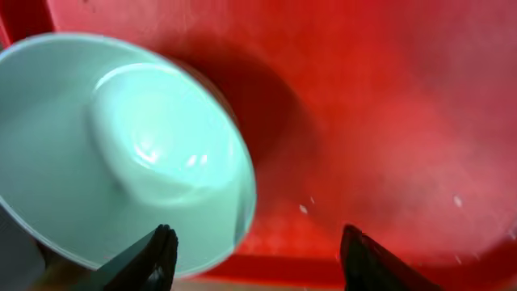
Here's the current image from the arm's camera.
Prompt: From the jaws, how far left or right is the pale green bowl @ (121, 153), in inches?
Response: left by 3.2 inches

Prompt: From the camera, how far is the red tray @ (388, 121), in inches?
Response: 5.6 inches

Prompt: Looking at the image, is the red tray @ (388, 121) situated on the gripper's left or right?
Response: right

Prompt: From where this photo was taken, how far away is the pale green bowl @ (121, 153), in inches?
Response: 6.2 inches

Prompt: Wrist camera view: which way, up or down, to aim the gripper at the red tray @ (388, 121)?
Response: up

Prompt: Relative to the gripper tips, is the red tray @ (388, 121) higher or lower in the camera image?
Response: higher

